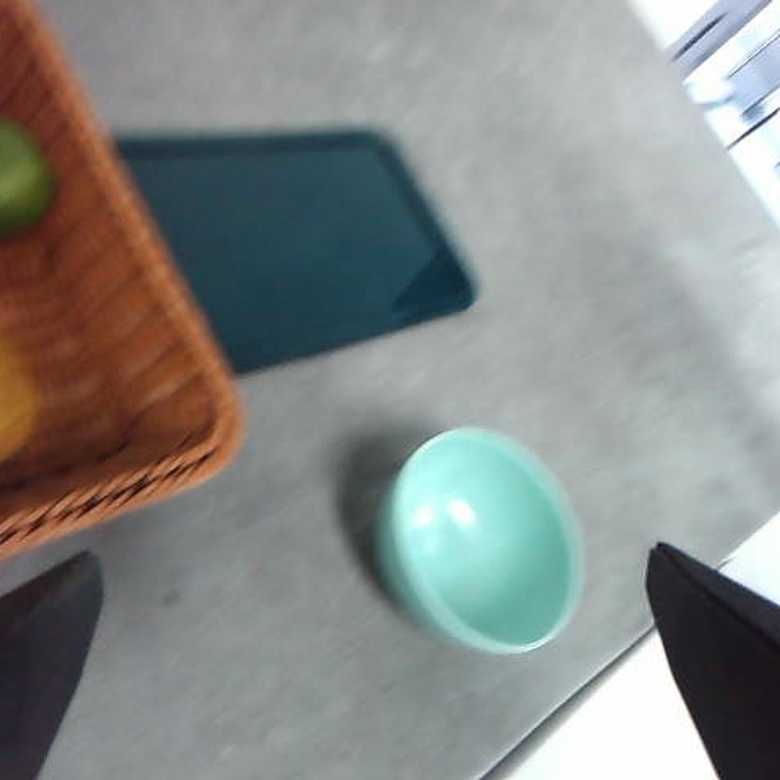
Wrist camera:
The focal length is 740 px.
I want to know the distance between the gripper fingertips and the wicker basket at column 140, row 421. Report lengths in inches. Leave out the unit. -> 10.1
